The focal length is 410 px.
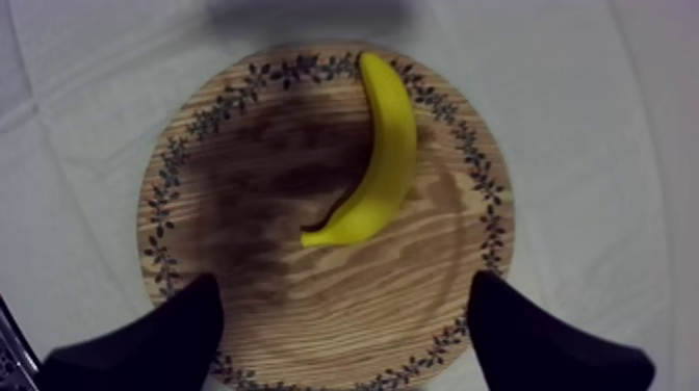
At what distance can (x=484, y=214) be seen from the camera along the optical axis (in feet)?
1.07

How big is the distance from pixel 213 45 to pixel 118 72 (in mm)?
81

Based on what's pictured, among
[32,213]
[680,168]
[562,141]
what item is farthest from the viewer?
[680,168]

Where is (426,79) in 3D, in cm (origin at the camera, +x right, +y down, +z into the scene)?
(5.1, -9.2, 30.3)

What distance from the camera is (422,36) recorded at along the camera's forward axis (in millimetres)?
307

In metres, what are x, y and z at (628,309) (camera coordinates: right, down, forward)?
(0.321, 0.134, 0.394)

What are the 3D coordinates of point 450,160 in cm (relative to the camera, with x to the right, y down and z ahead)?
(7.2, -2.9, 31.8)

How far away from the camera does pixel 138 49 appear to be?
0.26m

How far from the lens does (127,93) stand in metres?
0.27

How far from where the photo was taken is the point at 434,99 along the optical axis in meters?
0.31

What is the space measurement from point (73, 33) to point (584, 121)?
46.6 cm

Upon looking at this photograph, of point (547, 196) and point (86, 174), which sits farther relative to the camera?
point (547, 196)

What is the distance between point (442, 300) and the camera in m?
0.33

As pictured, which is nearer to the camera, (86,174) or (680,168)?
(86,174)

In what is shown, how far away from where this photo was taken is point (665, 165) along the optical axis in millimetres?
376

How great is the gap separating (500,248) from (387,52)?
187mm

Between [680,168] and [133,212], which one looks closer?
[133,212]

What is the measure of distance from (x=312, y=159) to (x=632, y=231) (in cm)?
35.4

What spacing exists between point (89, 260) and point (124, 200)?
6.4 cm

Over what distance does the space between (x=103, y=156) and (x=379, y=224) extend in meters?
0.22

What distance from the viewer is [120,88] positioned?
0.27 metres

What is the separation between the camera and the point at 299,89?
0.29 m

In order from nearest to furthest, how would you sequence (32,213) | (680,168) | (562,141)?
(32,213), (562,141), (680,168)
